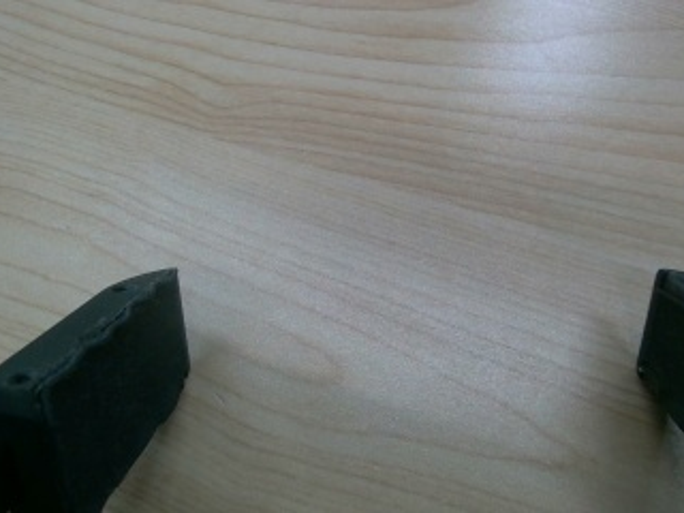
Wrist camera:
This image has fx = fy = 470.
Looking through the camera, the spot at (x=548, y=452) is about 87 millimetres away.
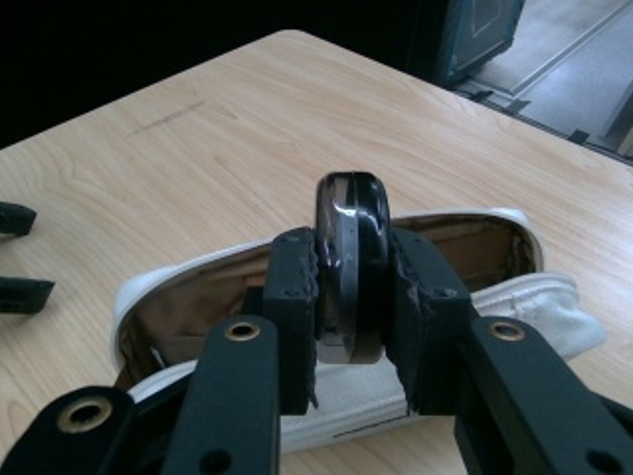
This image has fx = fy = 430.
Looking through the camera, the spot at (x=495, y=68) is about 1795 millimetres away.
